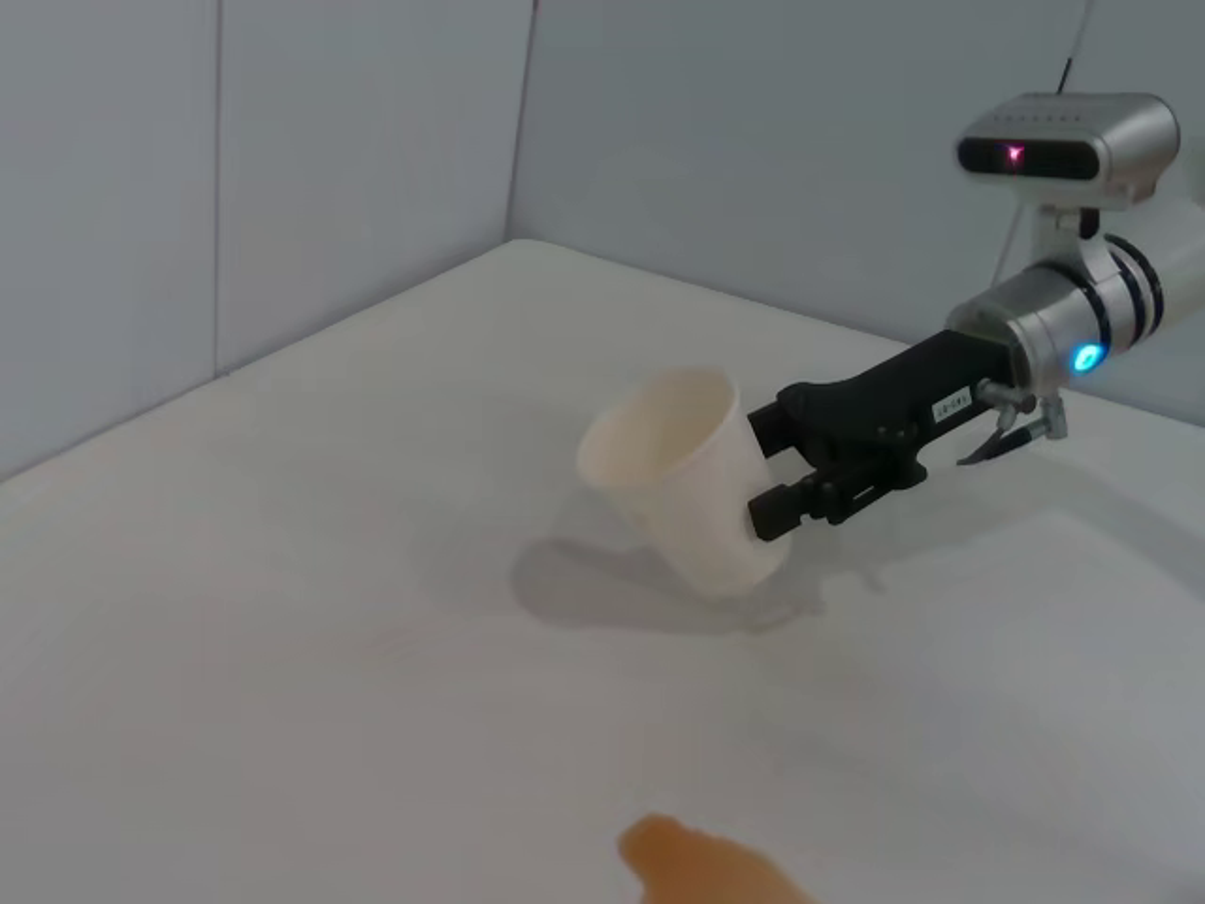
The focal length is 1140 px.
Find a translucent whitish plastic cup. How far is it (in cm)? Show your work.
Position in the image: (691, 500)
Edges: (625, 399), (784, 557)
Span in pixels = √((784 − 625)² + (557 − 399)²) = 224 px
True span ≈ 9.8 cm
Distance = focal length × true span ÷ span in pixels = 1140 × 9.8 ÷ 224 = 49.9 cm
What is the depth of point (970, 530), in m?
0.648
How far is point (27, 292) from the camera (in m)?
0.494
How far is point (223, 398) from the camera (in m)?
0.625
